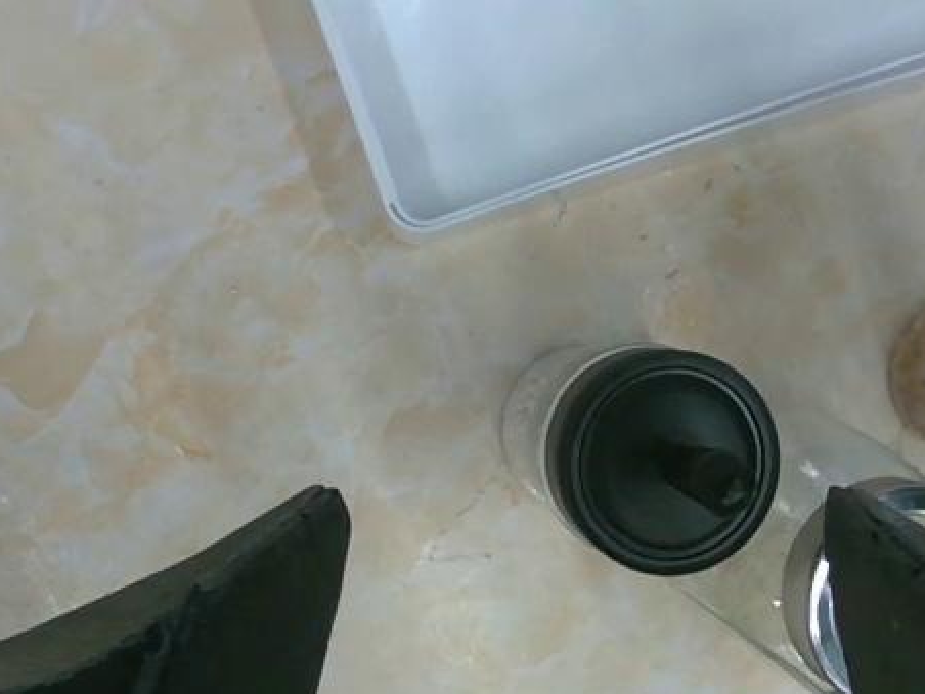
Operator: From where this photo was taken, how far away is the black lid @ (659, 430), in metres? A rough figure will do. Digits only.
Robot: 0.24
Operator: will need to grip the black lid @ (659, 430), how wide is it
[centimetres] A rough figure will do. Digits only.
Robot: 6
